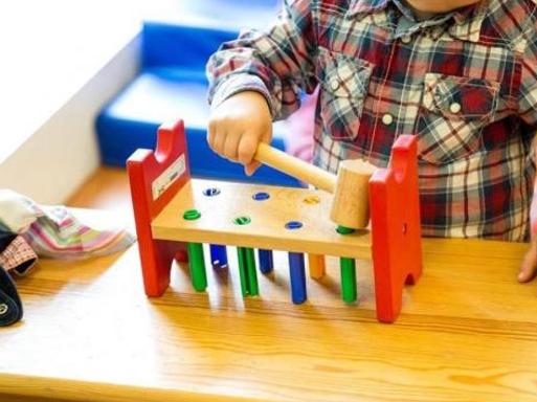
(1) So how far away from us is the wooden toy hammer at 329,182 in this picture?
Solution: Around 1.38 metres.
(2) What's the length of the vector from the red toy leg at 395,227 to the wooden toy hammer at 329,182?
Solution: approx 0.07 metres
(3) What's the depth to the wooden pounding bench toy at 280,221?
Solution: About 1.40 metres from the camera.
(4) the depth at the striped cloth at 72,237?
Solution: Approximately 1.51 metres.
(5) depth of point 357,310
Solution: Point 357,310 sits about 1.41 metres away.
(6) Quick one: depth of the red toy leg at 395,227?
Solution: Close to 1.35 metres.
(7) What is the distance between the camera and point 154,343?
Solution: The depth is 1.38 metres.
